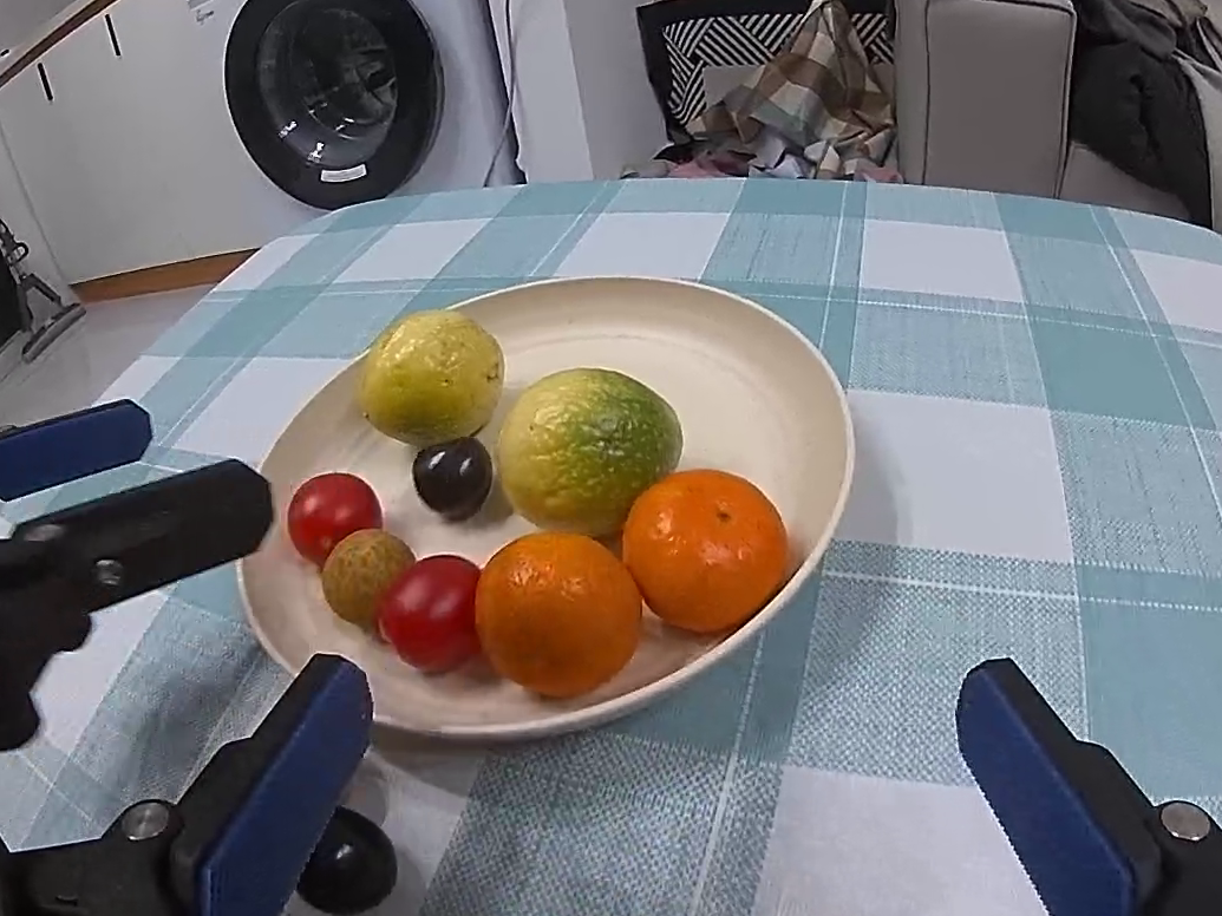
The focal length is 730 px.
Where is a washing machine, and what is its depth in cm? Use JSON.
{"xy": [338, 7], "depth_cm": 93.2}
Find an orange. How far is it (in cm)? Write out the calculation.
Position in the image: (705, 545)
Edges: (661, 480), (750, 615)
Apparent span = sqrt((750 - 661)^2 + (615 - 480)^2) = 162 px
Real span: about 3.9 cm
Distance = focal length * real span / apparent span = 730 * 3.9 / 162 = 17.6 cm
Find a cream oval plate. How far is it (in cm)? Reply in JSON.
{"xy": [758, 401], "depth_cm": 24.5}
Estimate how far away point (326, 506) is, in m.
0.206
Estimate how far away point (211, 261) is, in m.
1.506
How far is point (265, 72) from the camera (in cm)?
102.7
